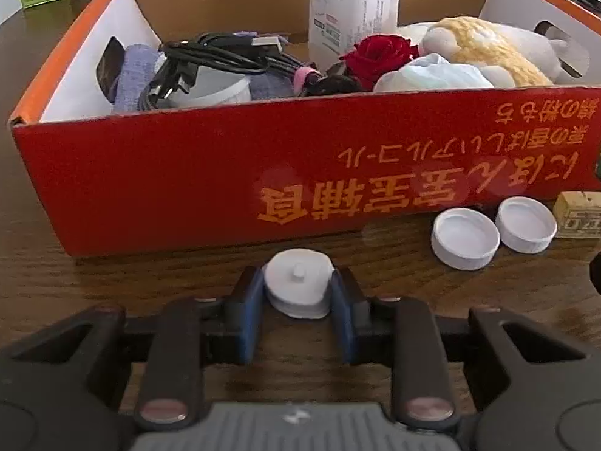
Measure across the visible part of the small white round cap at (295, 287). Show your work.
Physical size ≈ 2.6 cm
Endpoints: (292, 318), (301, 248)
Size in pixels = √((301 - 292)² + (318 - 248)²) = 71 px
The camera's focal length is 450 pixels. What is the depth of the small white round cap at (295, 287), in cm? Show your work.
Depth = focal length · physical size / size in pixels = 450 · 2.6 / 71 = 16.5 cm
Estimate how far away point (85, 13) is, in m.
0.232
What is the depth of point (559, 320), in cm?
15.6
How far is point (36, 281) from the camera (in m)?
0.175
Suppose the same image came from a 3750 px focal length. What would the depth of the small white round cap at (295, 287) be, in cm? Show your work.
Depth = focal length · physical size / size in pixels = 3750 · 2.6 / 71 = 137.3 cm
